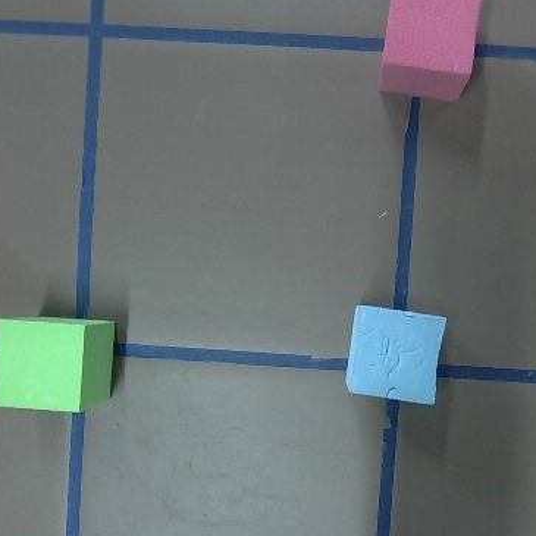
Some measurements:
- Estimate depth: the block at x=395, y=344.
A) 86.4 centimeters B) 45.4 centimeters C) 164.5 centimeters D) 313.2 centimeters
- B
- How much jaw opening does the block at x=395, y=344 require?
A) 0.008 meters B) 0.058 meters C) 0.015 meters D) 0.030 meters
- B
